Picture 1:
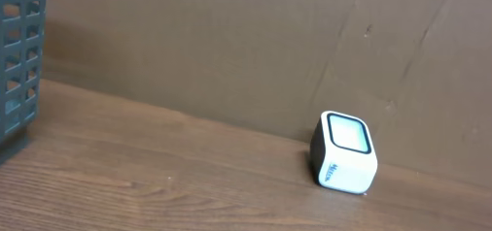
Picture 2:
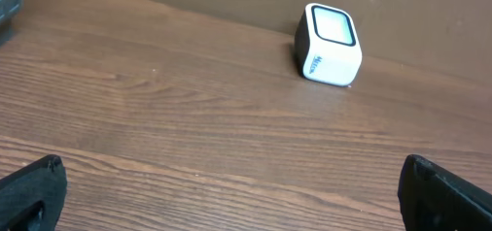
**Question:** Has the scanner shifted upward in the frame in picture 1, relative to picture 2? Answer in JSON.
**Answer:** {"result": "no"}

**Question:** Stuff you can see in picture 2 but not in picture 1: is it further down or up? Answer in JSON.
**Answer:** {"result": "down"}

